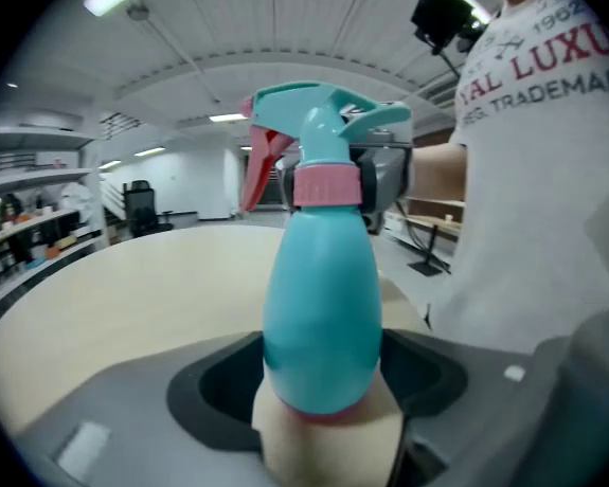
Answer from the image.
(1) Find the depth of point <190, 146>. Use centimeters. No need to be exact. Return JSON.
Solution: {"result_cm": 408}
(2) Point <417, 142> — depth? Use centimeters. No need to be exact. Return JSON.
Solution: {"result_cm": 302}
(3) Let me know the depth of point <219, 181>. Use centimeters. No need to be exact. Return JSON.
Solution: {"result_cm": 474}
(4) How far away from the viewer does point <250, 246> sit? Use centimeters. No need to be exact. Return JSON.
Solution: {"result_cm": 45}
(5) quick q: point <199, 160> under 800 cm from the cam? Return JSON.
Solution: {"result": true}
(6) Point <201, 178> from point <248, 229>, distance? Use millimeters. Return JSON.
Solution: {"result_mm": 5409}
